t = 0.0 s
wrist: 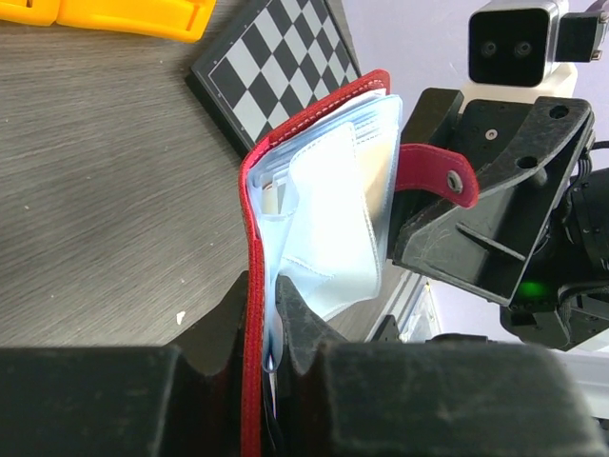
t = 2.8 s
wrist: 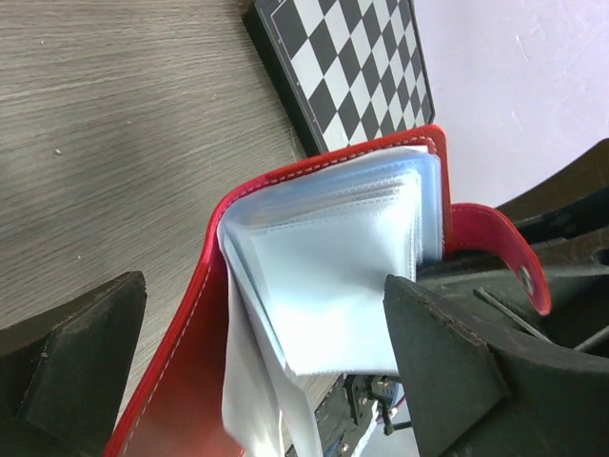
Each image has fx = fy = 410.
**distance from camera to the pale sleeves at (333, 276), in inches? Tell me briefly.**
Roughly 5.7 inches.

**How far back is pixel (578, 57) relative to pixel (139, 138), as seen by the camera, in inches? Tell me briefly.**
Roughly 13.5 inches.

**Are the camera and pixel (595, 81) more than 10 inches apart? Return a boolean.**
true

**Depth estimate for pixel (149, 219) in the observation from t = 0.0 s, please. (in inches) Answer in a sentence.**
I'd say 11.5 inches.

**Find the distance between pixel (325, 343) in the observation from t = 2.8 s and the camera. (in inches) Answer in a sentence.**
It's 6.4 inches away.

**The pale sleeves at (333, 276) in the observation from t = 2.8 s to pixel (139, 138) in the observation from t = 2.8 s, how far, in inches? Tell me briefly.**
Around 5.8 inches.

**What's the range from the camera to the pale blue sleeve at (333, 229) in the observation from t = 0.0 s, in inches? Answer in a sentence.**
The pale blue sleeve at (333, 229) in the observation from t = 0.0 s sits about 5.8 inches away.

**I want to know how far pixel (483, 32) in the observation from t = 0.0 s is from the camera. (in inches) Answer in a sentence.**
It's about 9.2 inches away.

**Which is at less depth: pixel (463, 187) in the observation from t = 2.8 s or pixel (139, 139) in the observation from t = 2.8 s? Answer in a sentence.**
It's pixel (139, 139) in the observation from t = 2.8 s.

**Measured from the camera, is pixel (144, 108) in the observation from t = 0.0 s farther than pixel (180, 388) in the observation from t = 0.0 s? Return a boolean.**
true

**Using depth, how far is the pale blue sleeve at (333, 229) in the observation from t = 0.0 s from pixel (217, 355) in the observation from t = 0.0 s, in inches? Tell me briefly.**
Somewhere around 3.3 inches.

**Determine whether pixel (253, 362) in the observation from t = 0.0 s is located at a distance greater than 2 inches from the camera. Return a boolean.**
true

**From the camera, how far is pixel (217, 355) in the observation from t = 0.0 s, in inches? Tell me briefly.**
Close to 2.8 inches.

